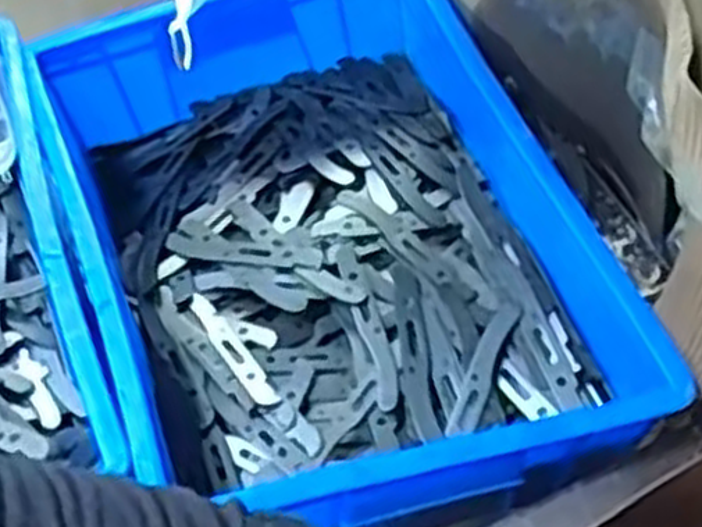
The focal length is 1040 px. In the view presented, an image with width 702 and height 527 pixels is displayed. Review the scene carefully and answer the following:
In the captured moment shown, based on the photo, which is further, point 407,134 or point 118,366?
point 407,134

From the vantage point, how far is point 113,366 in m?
0.597

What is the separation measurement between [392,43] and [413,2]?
0.049 meters

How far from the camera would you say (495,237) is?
684 millimetres

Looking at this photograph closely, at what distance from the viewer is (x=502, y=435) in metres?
0.555

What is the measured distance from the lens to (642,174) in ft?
2.158

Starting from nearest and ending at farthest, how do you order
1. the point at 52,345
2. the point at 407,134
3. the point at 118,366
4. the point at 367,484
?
the point at 367,484, the point at 118,366, the point at 52,345, the point at 407,134

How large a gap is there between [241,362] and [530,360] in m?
0.185

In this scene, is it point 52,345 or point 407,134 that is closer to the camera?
point 52,345

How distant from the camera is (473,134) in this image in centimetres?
74.9

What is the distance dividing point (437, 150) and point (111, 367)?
29.3 cm

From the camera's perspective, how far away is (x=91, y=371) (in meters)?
0.599

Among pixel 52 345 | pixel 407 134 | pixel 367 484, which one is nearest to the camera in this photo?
pixel 367 484

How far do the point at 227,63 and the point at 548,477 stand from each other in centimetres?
40.1

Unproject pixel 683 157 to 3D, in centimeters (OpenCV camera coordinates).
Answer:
(16.3, -5.2, 51.2)

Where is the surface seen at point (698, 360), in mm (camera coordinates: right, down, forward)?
(188, 52, 567)

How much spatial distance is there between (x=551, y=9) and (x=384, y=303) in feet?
0.694

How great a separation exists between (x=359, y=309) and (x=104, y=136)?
27.6 centimetres

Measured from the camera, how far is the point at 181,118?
32.49 inches

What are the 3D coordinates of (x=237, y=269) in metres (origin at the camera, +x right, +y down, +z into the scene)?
(-0.079, 0.004, 0.715)

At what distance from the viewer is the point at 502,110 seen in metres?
0.703

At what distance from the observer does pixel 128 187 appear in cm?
79.4

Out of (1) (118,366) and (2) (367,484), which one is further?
(1) (118,366)
